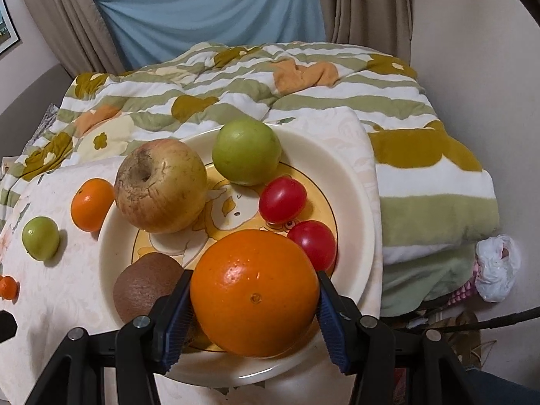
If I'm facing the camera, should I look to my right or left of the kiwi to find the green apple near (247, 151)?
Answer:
Left.
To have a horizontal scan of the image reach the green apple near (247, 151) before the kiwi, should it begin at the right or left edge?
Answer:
Right.
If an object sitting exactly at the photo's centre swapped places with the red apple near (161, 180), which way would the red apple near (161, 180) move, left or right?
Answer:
Right.
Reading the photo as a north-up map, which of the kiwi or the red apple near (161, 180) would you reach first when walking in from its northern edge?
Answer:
The red apple.
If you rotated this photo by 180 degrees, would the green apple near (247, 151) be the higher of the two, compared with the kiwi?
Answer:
No.
